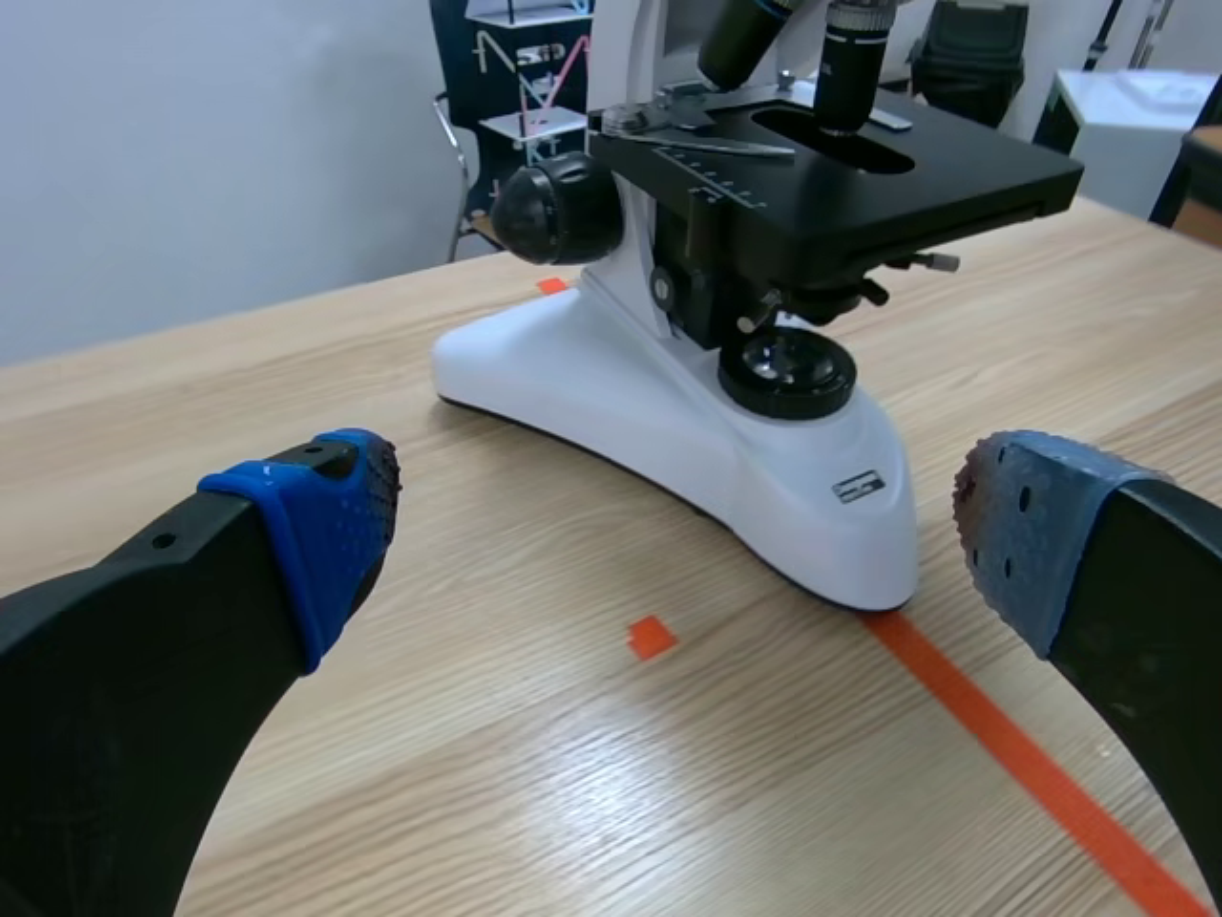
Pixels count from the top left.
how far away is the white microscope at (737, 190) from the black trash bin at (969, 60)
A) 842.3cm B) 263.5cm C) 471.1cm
B) 263.5cm
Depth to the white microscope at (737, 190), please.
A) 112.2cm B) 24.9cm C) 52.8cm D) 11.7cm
B) 24.9cm
